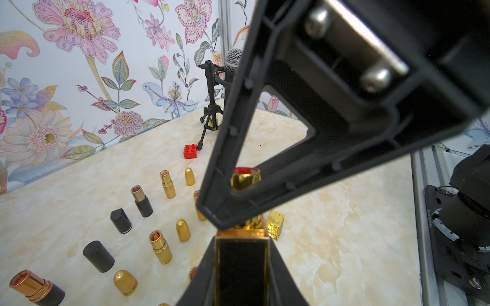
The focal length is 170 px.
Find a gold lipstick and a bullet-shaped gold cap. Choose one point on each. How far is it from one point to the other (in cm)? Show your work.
Gold lipstick: at (167, 184), depth ≈ 34.3 cm
Bullet-shaped gold cap: at (124, 281), depth ≈ 22.1 cm
Gap in the image plane ≈ 9.4 cm
Depth gap = 34.3 - 22.1 = 12.2 cm
Total distance = sqrt(gap in the image plane^2 + depth gap^2) = sqrt(9.4^2 + 12.2^2) = 15.4 cm
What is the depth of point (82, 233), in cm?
30.3
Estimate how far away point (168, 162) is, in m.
0.456
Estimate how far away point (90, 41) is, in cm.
43.3
